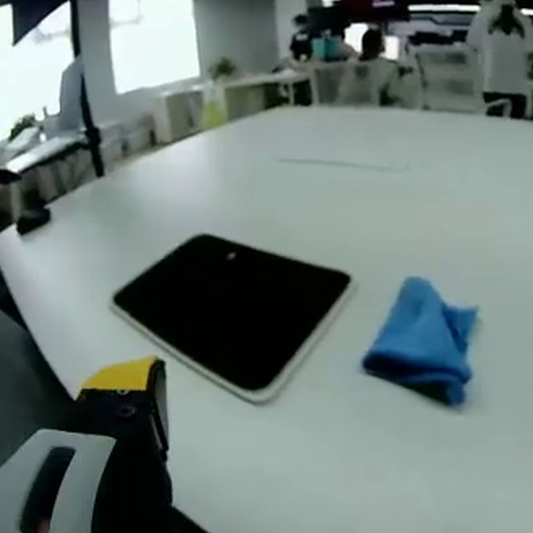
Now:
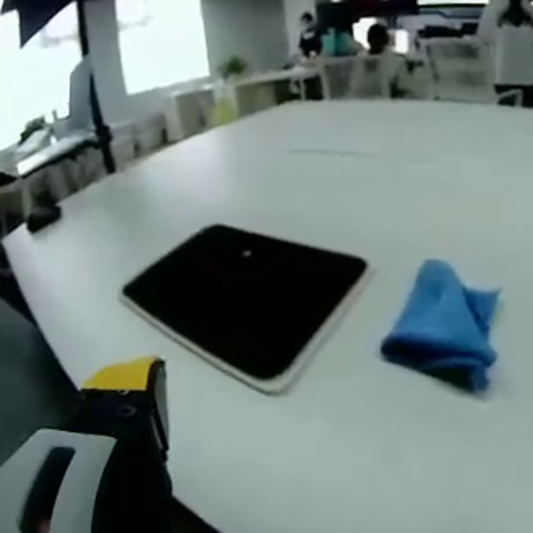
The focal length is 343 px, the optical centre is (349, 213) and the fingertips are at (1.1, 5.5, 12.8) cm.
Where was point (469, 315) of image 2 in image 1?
[447, 332]
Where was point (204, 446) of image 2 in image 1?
[198, 455]
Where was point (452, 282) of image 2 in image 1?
[432, 300]
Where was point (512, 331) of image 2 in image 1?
[490, 346]
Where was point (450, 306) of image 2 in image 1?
[429, 323]
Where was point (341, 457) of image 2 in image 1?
[325, 465]
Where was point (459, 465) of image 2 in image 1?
[438, 475]
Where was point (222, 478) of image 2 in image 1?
[216, 487]
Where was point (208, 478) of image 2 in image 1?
[203, 487]
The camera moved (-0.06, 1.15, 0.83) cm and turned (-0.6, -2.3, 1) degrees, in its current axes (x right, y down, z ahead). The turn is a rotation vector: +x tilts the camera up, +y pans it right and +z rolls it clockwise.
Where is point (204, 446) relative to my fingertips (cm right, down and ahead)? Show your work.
In image 1: (198, 455)
Lens distortion: too large to triangulate
Depth by eye ~ 16.6 cm
Right of the camera ~ -9.2 cm
Down from the camera ~ 14.7 cm
Offset = (right, down, depth) - fingertips = (-9.2, 14.7, 16.6) - (1.1, 5.5, 12.8) = (-10.3, 9.2, 3.8) cm
Between the fingers? no
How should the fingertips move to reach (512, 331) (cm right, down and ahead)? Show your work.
In image 1: (490, 346)
Lens distortion: too large to triangulate
Depth by eye ~ 23.3 cm
Right of the camera ~ 12.6 cm
Down from the camera ~ 9.1 cm
Offset = (right, down, depth) - fingertips = (12.6, 9.1, 23.3) - (1.1, 5.5, 12.8) = (11.5, 3.6, 10.5) cm
Between the fingers? no
